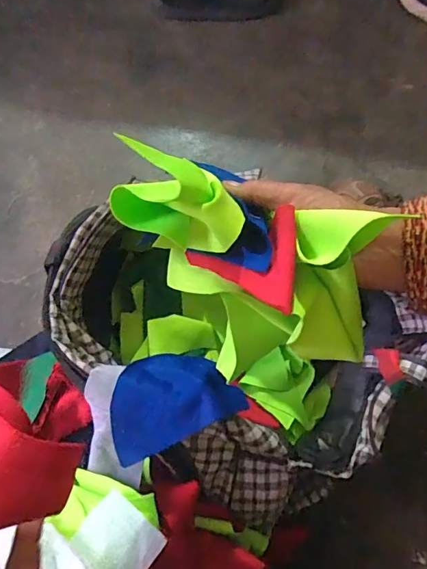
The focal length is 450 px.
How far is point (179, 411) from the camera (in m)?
0.47
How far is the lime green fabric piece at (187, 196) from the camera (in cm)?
30.5
